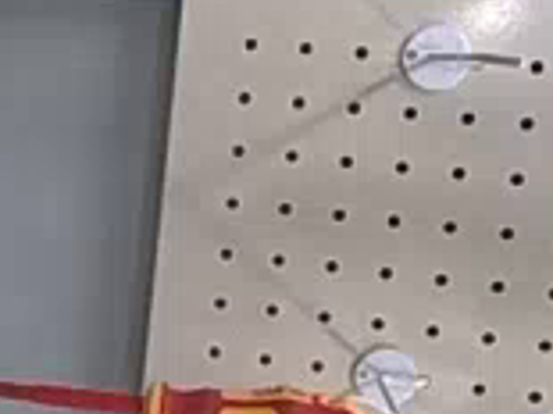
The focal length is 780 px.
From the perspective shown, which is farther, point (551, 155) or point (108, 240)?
point (108, 240)

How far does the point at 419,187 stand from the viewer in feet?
1.45

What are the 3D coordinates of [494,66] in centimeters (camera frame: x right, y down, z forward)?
(10.7, -7.2, 43.4)

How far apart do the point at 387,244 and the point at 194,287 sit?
0.11m

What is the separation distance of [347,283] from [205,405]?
12.4cm

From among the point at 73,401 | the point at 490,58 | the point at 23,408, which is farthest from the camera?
the point at 23,408

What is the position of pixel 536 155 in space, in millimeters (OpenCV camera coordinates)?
(129, -27, 442)

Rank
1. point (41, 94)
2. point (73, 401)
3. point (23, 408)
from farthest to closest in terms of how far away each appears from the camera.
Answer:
point (23, 408)
point (41, 94)
point (73, 401)

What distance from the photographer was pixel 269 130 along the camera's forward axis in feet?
1.42

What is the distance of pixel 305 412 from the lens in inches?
14.03

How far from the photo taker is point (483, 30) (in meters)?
0.43

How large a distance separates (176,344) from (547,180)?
21.5 cm

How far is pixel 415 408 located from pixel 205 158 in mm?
182

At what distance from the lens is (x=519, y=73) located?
17.14 inches

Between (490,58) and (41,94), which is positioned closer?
(490,58)

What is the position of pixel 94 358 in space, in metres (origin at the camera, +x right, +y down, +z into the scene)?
(-0.115, 0.097, 0.482)

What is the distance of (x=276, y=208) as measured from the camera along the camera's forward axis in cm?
43.9

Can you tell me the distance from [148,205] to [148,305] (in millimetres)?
63

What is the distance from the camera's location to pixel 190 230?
1.438 feet

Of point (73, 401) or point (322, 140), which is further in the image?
point (322, 140)

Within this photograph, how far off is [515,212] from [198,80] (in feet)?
0.59

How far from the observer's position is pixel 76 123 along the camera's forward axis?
45.9 centimetres

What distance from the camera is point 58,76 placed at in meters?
0.45
